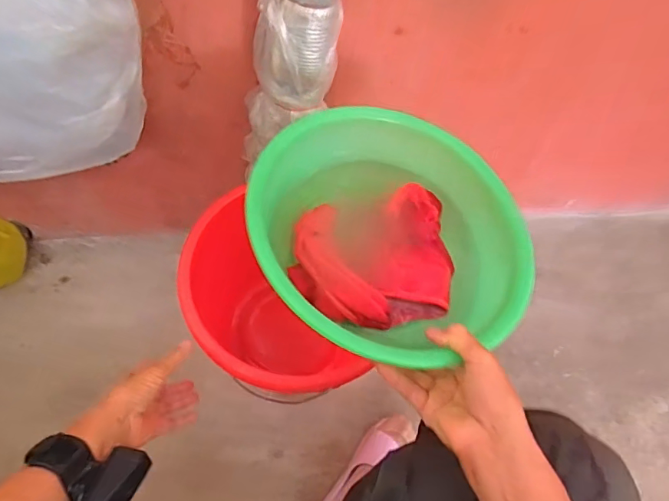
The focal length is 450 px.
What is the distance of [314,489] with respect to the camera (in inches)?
28.24

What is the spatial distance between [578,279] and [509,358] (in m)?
0.257

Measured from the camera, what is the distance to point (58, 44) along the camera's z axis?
0.419m

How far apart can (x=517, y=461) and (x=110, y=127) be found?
57.9 cm

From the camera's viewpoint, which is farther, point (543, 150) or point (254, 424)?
point (543, 150)

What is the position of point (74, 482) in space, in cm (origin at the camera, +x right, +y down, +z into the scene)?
(-21.1, 18.8, 34.5)

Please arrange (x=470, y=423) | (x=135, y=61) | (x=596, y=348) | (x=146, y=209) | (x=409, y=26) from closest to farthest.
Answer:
(x=470, y=423) < (x=135, y=61) < (x=409, y=26) < (x=146, y=209) < (x=596, y=348)

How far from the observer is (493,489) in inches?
13.02

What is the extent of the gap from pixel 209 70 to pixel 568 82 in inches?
23.72

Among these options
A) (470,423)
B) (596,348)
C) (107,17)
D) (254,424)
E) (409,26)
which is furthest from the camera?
(596,348)

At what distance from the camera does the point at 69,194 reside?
79.7 centimetres

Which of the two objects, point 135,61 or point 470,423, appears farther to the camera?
point 135,61

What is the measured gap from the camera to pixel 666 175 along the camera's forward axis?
1.140 meters

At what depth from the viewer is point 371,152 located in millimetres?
521

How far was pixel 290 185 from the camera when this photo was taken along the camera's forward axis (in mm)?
473

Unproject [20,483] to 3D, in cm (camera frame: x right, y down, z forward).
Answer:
(-23.5, 17.4, 31.5)

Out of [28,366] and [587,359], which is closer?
[28,366]

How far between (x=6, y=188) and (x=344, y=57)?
0.644 metres

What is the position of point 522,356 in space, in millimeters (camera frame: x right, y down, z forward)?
(364, 207, 910)

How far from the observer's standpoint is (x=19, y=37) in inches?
16.19

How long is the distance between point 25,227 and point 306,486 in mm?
704

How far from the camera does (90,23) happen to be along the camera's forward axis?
16.85 inches

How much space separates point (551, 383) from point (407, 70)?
0.627 metres
